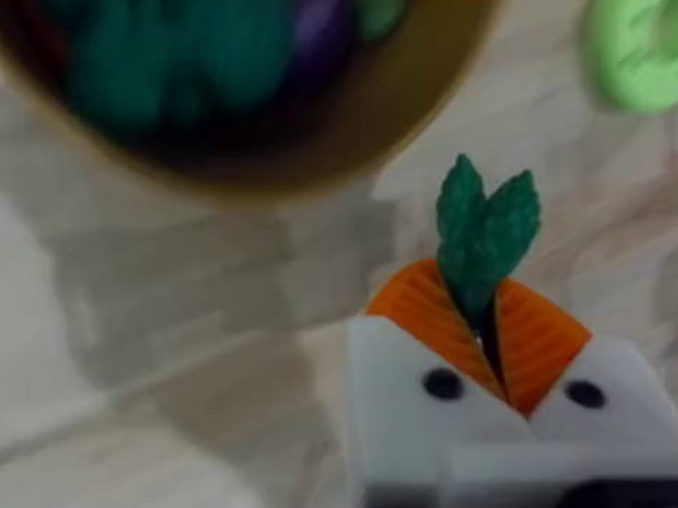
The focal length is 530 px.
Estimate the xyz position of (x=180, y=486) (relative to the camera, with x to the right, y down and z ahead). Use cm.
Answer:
(-8.4, 12.4, 27.8)

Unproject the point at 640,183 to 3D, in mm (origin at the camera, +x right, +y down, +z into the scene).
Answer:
(199, -46, 353)

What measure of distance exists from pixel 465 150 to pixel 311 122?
117mm

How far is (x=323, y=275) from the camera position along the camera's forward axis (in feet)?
0.902

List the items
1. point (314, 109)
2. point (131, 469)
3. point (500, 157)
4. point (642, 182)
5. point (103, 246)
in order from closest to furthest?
point (314, 109) < point (103, 246) < point (131, 469) < point (500, 157) < point (642, 182)

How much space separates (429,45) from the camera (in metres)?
0.174

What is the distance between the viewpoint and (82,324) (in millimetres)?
231

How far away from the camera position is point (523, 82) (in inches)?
11.29

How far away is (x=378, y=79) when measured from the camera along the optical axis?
0.190 metres

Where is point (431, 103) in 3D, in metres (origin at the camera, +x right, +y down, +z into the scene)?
(0.027, -0.044, 0.156)

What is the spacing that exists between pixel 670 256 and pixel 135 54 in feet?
1.292

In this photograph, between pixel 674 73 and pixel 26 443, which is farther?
pixel 674 73

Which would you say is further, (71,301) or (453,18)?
(71,301)

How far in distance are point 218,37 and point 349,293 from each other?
0.171 m

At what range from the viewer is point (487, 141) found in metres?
0.290

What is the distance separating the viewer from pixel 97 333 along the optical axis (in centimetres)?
23.6

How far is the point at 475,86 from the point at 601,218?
0.460 ft

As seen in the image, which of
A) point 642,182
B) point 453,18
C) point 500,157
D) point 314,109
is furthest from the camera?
point 642,182

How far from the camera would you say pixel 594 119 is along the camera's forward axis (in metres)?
0.318

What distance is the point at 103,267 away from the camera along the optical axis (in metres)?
0.228

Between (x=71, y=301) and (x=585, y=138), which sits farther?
(x=585, y=138)

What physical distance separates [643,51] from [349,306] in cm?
21.0
